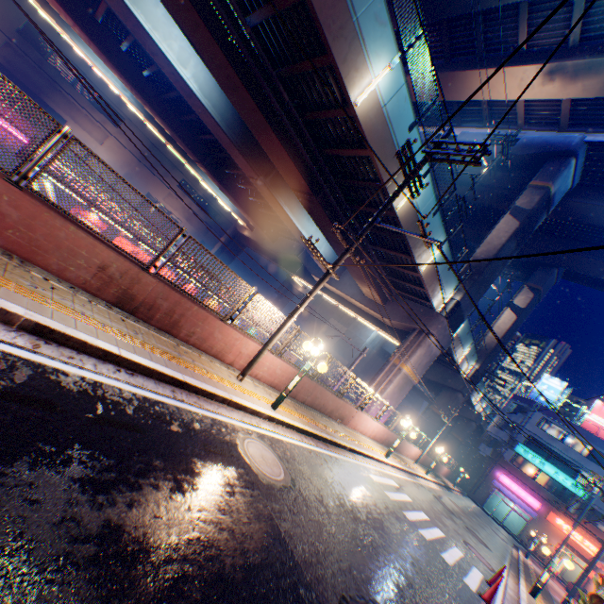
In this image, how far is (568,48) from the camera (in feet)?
56.4

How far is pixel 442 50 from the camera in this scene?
22.2 metres

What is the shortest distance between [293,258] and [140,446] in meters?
29.7

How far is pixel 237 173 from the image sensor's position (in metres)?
26.9

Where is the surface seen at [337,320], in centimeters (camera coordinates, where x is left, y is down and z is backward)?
(-442, 230, -3769)

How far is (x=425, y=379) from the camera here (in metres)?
33.8

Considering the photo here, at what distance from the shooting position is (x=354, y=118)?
10938mm

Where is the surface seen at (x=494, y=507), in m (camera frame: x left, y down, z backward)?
(-26.05, 27.85, -40.97)

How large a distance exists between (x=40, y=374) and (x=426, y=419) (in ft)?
104

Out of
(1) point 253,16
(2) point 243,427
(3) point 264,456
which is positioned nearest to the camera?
(3) point 264,456

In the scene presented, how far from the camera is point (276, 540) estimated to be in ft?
13.8

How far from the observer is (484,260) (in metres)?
4.36

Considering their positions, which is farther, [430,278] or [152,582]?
[430,278]

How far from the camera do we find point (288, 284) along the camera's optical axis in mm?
52406

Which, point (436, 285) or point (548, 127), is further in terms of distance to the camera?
point (548, 127)

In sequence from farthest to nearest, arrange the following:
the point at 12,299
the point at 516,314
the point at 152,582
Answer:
1. the point at 516,314
2. the point at 12,299
3. the point at 152,582

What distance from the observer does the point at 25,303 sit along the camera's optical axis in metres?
4.30

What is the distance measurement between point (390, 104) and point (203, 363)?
1130 cm

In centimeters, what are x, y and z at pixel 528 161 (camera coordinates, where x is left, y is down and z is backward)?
(-1792, -1111, -2394)

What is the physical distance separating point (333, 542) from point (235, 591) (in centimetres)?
282

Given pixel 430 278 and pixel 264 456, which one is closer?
pixel 264 456

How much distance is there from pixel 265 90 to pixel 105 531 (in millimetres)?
13459

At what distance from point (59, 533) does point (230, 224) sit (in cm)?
5458
